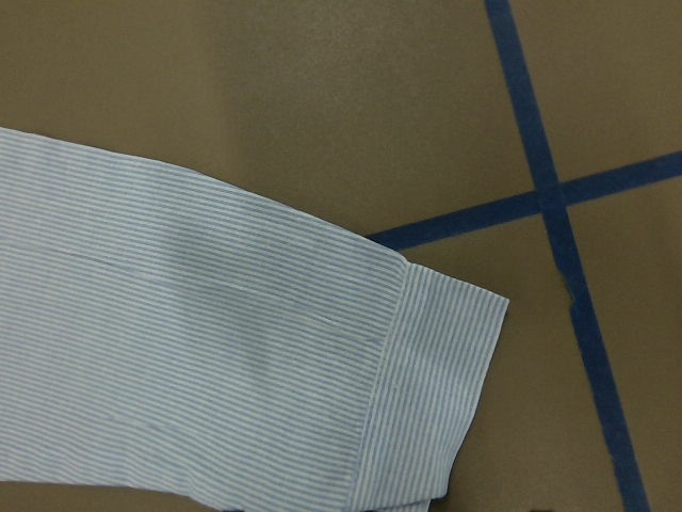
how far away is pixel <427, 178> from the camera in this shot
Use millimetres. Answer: 212
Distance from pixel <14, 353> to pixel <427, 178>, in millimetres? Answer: 207
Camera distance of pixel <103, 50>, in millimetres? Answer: 230
